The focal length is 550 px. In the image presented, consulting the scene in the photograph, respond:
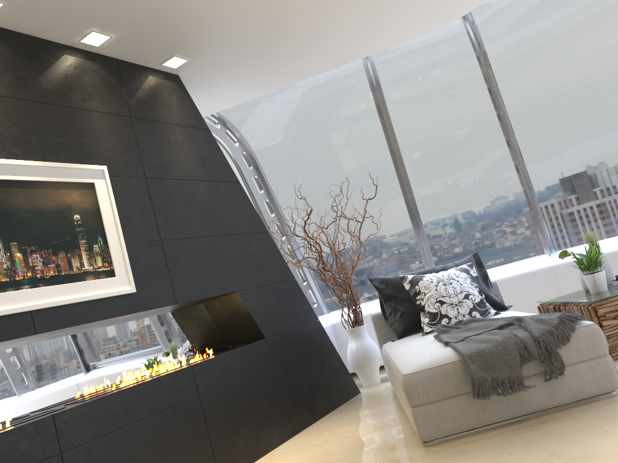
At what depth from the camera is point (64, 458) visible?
8.90ft

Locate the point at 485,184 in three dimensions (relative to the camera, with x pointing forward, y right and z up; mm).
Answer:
(6077, 1946, 518)

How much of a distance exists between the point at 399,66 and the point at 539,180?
194 cm

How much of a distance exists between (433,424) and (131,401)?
5.55 feet

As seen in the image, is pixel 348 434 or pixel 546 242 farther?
pixel 546 242

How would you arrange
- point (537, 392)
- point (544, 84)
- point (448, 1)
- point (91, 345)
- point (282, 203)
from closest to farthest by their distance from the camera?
point (537, 392) < point (91, 345) < point (448, 1) < point (544, 84) < point (282, 203)

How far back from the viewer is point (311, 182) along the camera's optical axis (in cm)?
636

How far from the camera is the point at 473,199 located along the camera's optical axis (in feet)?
20.1

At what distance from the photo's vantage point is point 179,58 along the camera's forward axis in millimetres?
4046

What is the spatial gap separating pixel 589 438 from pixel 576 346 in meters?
0.62

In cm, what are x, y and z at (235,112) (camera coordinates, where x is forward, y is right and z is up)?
(605, -80, 131)

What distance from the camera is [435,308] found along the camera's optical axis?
430 centimetres

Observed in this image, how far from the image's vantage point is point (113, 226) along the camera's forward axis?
334cm

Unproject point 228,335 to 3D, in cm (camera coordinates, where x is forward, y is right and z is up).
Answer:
(437, -64, -82)

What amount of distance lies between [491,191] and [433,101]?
1.18m

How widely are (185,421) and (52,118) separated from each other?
1.97 m

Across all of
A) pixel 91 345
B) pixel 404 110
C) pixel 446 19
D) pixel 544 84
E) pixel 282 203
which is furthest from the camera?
pixel 282 203

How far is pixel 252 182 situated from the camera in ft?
20.5

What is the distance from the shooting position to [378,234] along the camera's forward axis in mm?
6384

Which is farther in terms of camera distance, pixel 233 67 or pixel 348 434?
pixel 233 67

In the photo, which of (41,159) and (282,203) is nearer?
(41,159)

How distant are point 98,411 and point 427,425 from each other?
178 cm

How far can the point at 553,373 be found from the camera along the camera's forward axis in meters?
3.00
